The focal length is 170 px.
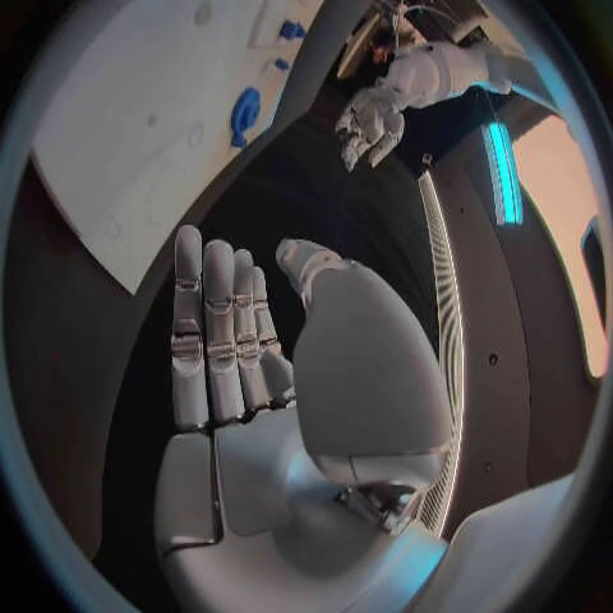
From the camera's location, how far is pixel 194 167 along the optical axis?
0.169 metres

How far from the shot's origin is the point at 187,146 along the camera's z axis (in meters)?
0.132

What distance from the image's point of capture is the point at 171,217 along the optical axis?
0.176m

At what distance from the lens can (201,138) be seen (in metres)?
0.145

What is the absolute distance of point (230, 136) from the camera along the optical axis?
0.198 meters

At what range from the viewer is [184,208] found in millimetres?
195
